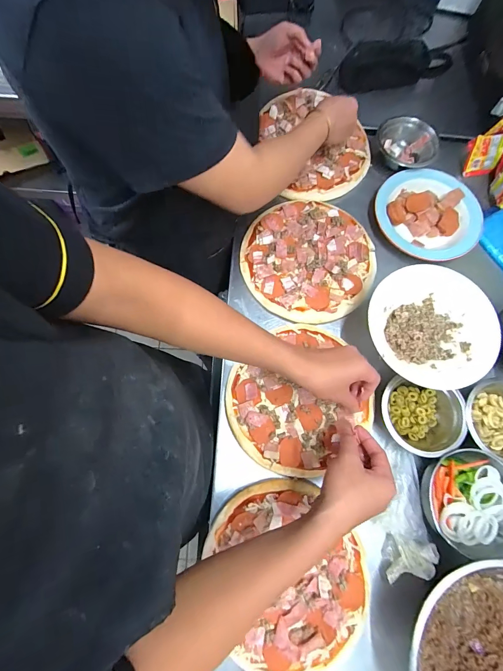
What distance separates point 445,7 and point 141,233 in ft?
3.157

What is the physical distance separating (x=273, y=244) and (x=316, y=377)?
0.284 m

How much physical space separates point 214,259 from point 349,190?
0.313 m

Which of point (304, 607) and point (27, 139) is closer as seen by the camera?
point (304, 607)

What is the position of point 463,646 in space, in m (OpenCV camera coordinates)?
(0.280, 0.411, 0.421)

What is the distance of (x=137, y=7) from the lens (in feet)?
0.776

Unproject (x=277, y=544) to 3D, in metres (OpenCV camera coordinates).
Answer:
(0.028, 0.224, 0.342)

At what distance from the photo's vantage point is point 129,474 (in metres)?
0.258

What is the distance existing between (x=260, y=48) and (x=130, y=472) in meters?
0.702

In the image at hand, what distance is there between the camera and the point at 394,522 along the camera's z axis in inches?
18.11

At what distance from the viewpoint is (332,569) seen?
448mm

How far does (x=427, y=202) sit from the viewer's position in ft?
2.055

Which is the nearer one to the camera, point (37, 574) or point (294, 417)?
point (37, 574)

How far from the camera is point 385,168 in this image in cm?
68.5

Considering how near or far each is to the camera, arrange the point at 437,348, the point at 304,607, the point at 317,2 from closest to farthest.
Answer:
the point at 304,607
the point at 437,348
the point at 317,2

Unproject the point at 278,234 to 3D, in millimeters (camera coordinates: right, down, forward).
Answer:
(52, -191, 603)

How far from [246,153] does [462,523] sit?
0.600 metres

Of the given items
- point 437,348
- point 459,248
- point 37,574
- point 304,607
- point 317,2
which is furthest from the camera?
point 317,2

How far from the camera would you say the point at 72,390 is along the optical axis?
0.212 meters

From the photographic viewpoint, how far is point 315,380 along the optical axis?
0.425 metres

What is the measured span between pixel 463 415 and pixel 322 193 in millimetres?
473

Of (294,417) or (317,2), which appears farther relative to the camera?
(317,2)

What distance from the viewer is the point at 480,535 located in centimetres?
47.8
